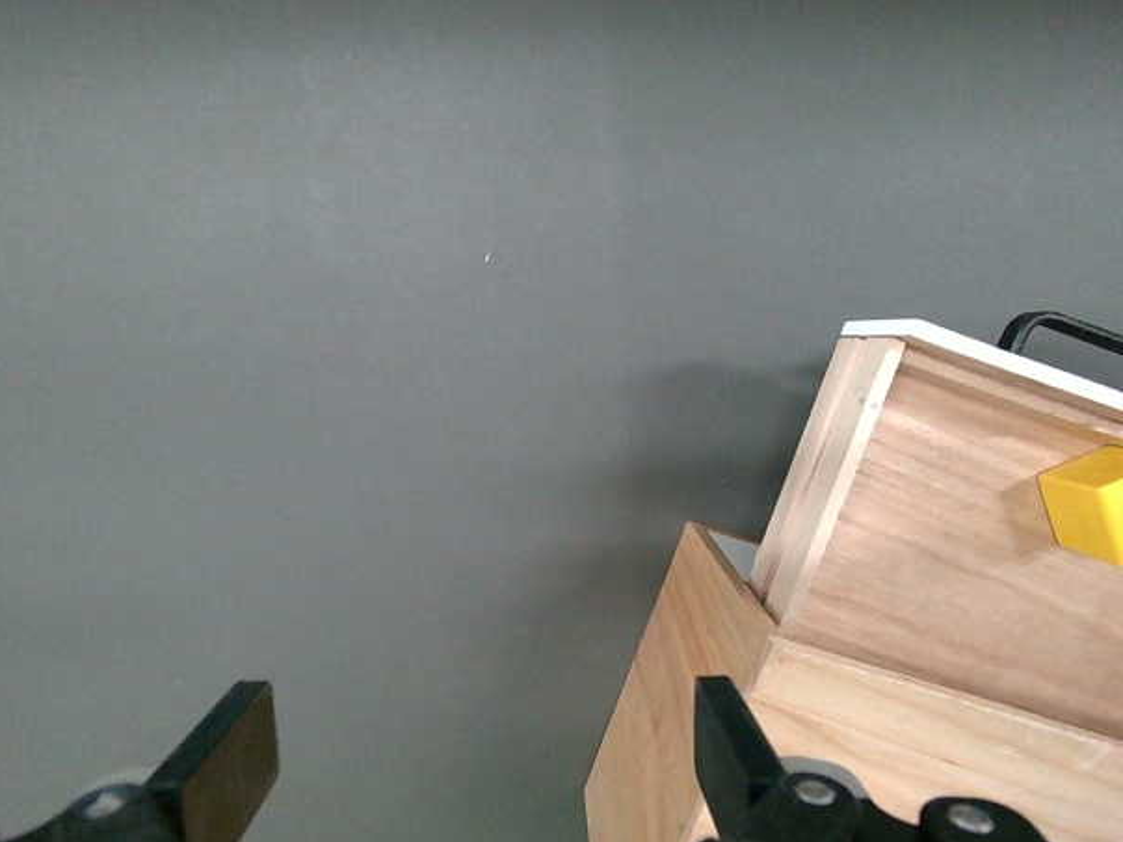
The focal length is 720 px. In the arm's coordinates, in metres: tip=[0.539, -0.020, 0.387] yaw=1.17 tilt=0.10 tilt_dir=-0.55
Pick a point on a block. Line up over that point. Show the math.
Block: at (1083, 487)
Where the gripper would land: (528, 438)
Gap right in the picture ≈ 0.314 m
Gap up in the picture ≈ -0.009 m
Picture right, in the arm's axes = (cos(yaw), sin(yaw)) = (cos(1.17), sin(1.17)) = (0.390, 0.921)
Picture up, in the arm's axes = (-sin(yaw), cos(yaw)) = (-0.921, 0.390)
Move = gap right × picture right + gap up × picture up = 0.314 × (0.390, 0.921) + (-0.009) × (-0.921, 0.390) = (0.131, 0.286) m
New position = tip + move = (0.539, -0.020) + (0.131, 0.286) = (0.670, 0.266) m
Length of the move = √(0.131² + 0.286²) = 0.315 m
Lined up to begin with (within 0.02 m)? 0.315 ≥ 0.02, so no
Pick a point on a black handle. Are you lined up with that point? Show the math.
Black handle: at (1025, 324)
Where the gripper would land: (528, 438)
Gap right in the picture ≈ 0.279 m
Gap up in the picture ≈ 0.082 m
Picture right, in the arm's axes = (cos(yaw), sin(yaw)) = (cos(1.17), sin(1.17)) = (0.390, 0.921)
Picture up, in the arm's axes = (-sin(yaw), cos(yaw)) = (-0.921, 0.390)
Move = gap right × picture right + gap up × picture up = 0.279 × (0.390, 0.921) + 0.082 × (-0.921, 0.390) = (0.033, 0.289) m
New position = tip + move = (0.539, -0.020) + (0.033, 0.289) = (0.572, 0.269) m
Length of the move = √(0.033² + 0.289²) = 0.291 m
Lined up (within 0.02 m)? 0.291 ≥ 0.02, so no
